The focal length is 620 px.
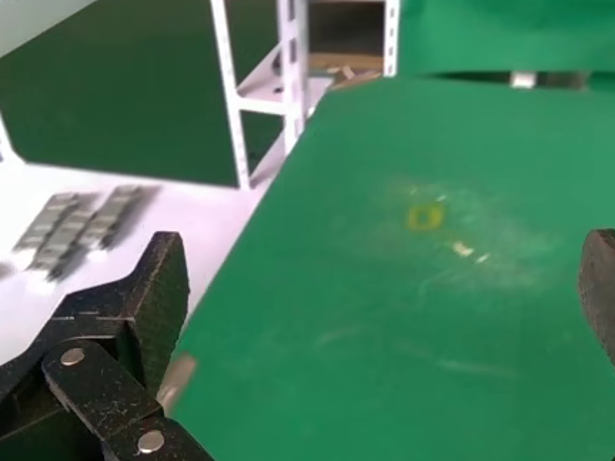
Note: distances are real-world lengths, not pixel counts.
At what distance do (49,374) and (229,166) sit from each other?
165.9 cm

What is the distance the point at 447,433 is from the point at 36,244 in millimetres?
436

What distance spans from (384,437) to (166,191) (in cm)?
41.9

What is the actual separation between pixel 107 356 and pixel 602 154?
566mm

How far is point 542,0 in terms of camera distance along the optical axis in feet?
3.252

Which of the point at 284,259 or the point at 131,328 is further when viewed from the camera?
the point at 284,259

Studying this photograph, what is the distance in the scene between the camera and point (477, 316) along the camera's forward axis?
0.431 meters

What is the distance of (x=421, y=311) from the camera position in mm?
436

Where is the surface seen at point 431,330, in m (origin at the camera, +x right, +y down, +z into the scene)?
(0.085, 0.068, 0.424)

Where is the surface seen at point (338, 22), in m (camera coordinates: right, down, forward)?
(0.074, -0.486, 1.429)

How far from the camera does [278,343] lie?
0.420m

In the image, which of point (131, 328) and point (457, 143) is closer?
point (131, 328)

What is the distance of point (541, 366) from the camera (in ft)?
1.304

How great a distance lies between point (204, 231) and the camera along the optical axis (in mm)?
639

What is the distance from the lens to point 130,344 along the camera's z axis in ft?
0.404

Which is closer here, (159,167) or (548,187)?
(548,187)

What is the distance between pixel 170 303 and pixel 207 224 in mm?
509

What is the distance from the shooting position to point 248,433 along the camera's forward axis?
370 mm

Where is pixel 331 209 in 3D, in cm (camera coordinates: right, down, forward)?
(2.1, -1.8, 52.2)

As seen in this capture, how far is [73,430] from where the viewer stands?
0.108m

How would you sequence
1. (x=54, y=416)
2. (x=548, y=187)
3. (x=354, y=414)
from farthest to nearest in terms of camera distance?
(x=548, y=187) > (x=354, y=414) > (x=54, y=416)

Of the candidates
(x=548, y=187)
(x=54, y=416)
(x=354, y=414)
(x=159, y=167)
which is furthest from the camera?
(x=159, y=167)

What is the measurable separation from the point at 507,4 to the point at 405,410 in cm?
84.0
